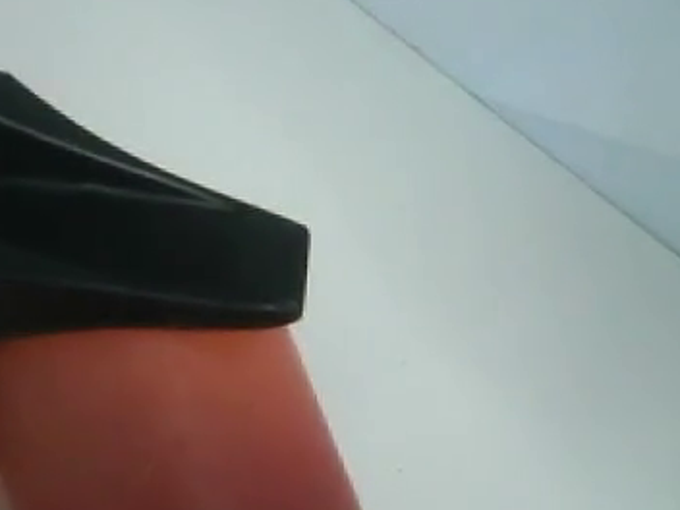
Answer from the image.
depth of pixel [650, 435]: 4.4 inches
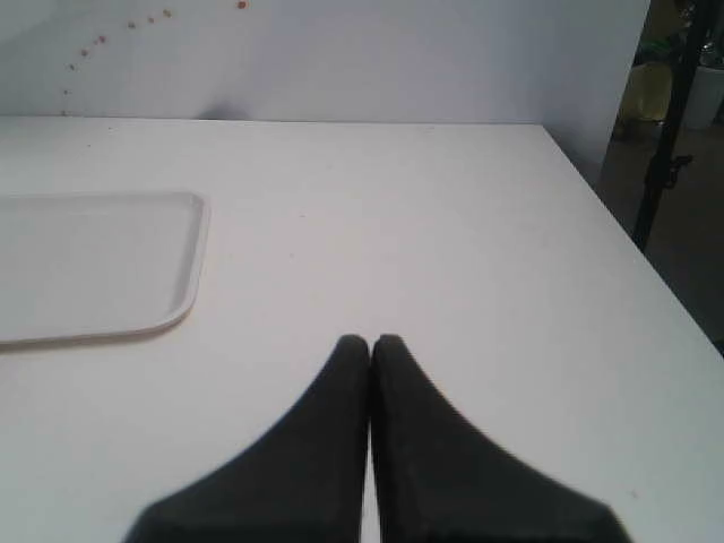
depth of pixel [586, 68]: 28.2 inches
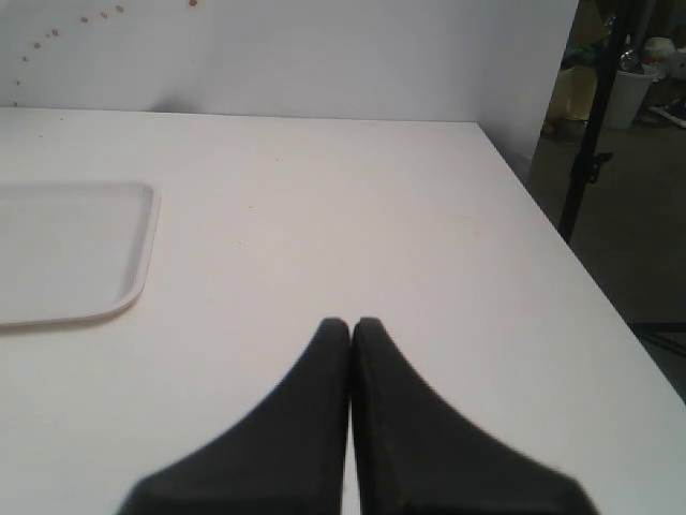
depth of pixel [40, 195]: 20.1 inches
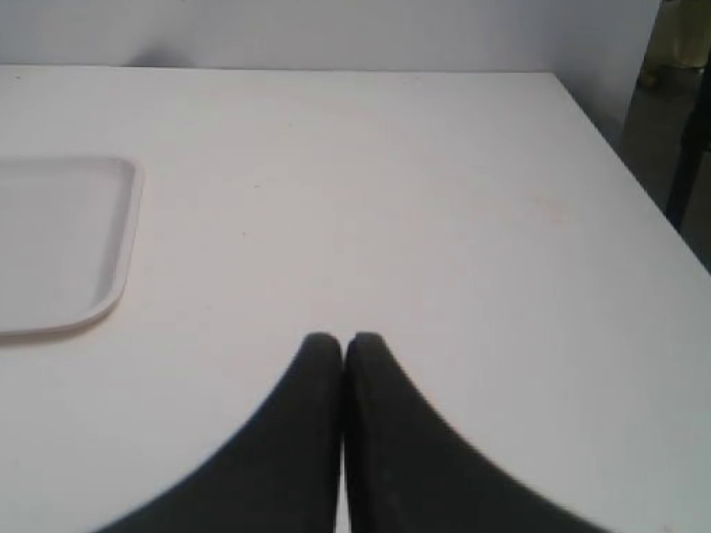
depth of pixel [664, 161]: 85.4 inches
